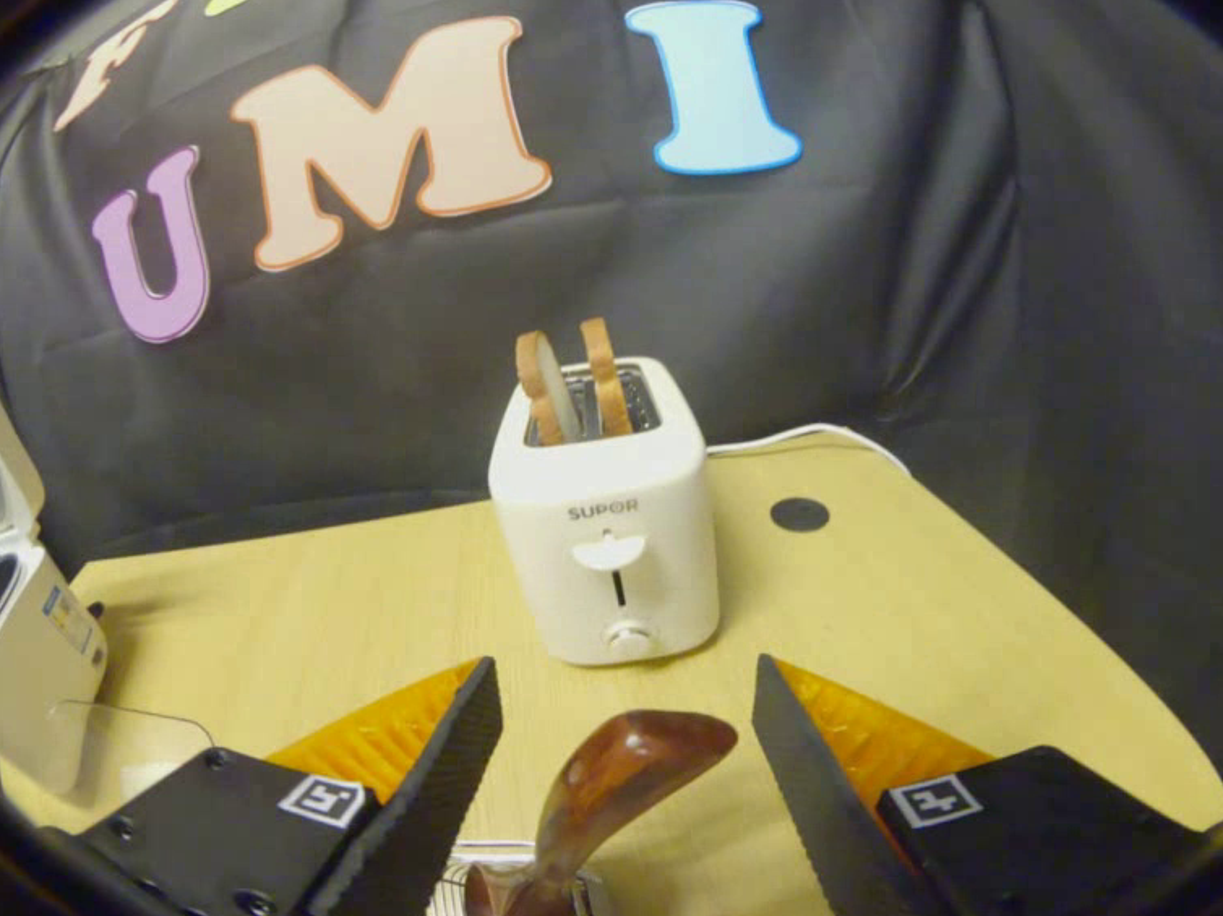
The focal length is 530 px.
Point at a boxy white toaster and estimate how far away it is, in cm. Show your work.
Position in the image: (599, 493)
Opposite edges: (503, 530), (707, 496)
Size in the image = √((707 − 503)² + (530 − 496)²) = 207 px
Actual size ≈ 10.9 cm
Depth = focal length × actual size / size in the image = 530 × 10.9 / 207 = 27.9 cm
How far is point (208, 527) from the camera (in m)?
0.63
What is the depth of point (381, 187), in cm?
48.4
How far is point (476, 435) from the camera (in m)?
0.64
